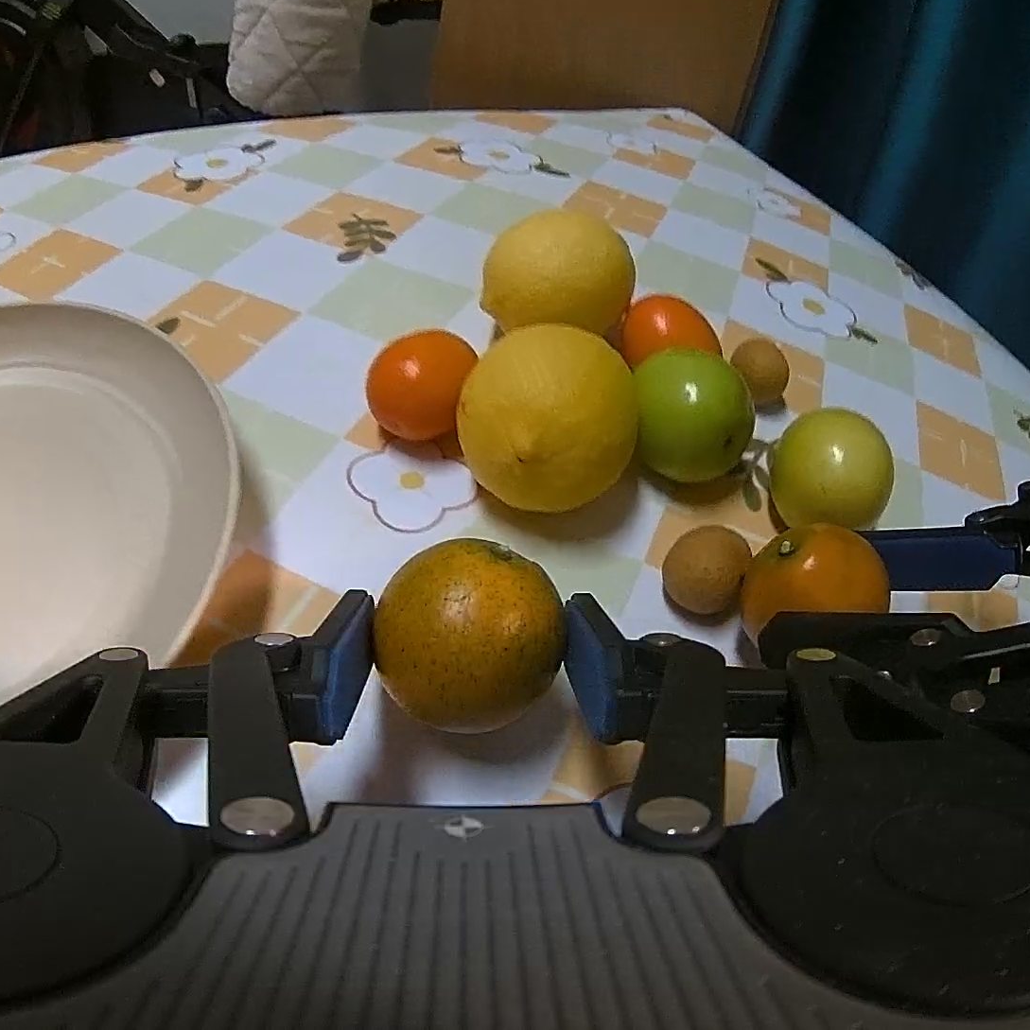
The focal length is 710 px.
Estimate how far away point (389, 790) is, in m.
0.16
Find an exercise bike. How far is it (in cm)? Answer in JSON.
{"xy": [31, 59], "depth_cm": 88.3}
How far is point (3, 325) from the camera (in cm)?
23.2
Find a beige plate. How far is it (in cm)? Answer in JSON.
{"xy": [5, 498], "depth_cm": 19.8}
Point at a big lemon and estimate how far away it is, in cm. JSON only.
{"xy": [546, 404], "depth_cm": 19.9}
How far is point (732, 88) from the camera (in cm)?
60.6
